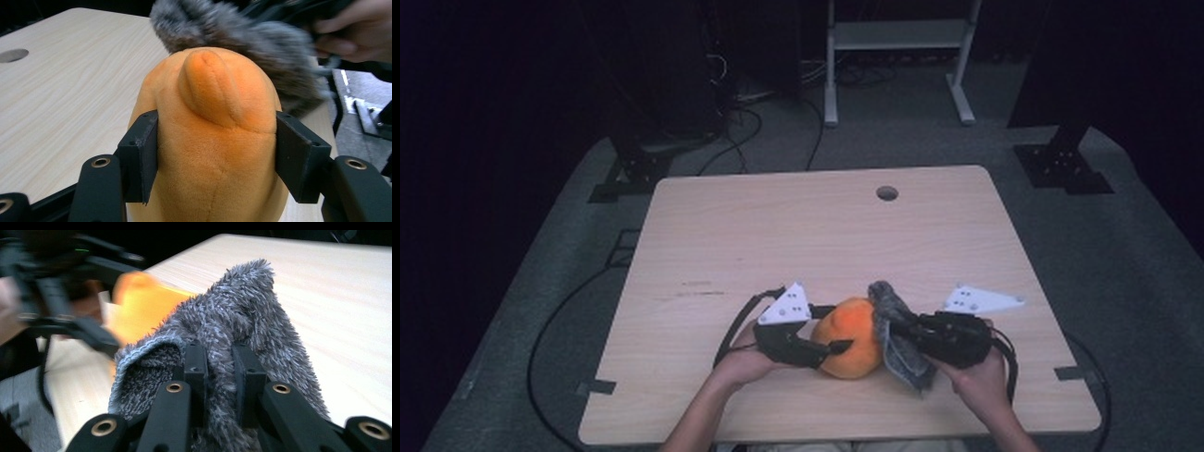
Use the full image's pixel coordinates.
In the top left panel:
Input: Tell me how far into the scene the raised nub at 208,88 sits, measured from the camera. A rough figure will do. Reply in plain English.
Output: The camera is 80 mm from the raised nub at 208,88.
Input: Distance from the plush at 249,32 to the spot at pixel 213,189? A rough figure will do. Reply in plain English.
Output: approx 91 mm
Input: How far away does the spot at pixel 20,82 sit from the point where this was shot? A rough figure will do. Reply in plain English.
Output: About 294 mm from the camera.
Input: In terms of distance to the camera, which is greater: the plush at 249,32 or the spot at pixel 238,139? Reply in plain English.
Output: My answer is the plush at 249,32.
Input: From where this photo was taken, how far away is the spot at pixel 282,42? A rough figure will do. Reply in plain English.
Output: Around 120 mm.
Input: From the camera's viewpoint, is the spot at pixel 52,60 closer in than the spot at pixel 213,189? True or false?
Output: false
